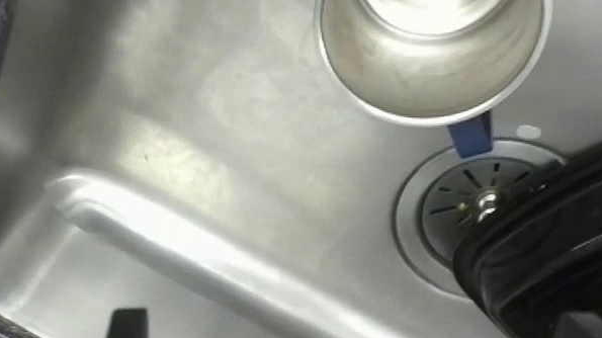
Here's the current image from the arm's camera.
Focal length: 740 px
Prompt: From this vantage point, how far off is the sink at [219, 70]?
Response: 44.2cm, roughly.

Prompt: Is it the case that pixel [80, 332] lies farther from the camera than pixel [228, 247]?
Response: No.

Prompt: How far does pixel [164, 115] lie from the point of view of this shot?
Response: Pixel [164, 115] sits about 46.4cm away.

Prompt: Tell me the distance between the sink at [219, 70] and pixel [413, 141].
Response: About 12.0cm apart.

